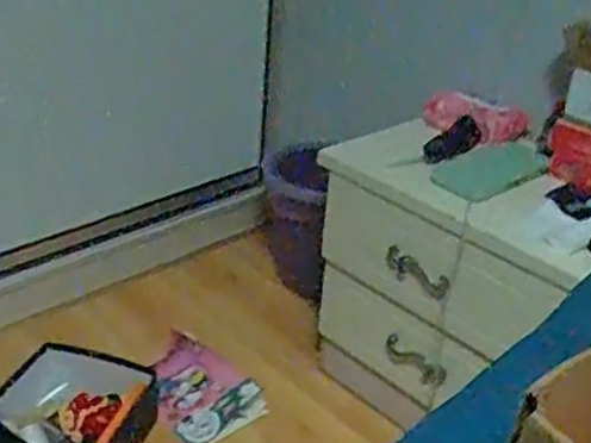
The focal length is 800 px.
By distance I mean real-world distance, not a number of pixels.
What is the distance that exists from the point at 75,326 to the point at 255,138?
579 mm

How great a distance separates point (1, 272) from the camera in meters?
1.547

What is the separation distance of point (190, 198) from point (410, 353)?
68.7 cm

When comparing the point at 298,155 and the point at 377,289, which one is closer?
the point at 377,289

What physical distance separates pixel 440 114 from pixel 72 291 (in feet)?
2.692

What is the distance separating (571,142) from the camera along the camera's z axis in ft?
4.149

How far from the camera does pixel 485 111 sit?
1386 millimetres

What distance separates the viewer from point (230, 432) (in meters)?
1.374

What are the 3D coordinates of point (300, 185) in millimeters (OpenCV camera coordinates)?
(12, -84, 1853)

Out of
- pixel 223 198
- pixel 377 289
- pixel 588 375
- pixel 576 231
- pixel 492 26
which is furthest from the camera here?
pixel 223 198

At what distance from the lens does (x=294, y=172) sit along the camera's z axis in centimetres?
184.0

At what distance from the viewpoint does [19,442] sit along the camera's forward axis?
1.211 m

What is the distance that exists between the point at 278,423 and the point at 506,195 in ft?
1.807

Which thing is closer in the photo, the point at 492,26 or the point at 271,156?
the point at 492,26

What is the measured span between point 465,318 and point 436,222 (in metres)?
0.152

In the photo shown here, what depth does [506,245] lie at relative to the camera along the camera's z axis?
1.124m

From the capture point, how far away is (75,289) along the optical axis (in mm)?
1644

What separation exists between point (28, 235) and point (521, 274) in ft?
2.981

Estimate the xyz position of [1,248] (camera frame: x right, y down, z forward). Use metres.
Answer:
(-0.562, 0.051, 1.507)

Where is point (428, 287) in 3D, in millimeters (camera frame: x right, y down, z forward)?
(207, 103, 1260)

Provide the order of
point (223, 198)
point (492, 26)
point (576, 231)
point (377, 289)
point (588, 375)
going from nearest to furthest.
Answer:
point (588, 375)
point (576, 231)
point (377, 289)
point (492, 26)
point (223, 198)

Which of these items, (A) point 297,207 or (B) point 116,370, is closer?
(B) point 116,370

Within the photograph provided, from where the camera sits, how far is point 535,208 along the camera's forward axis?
1.190 meters
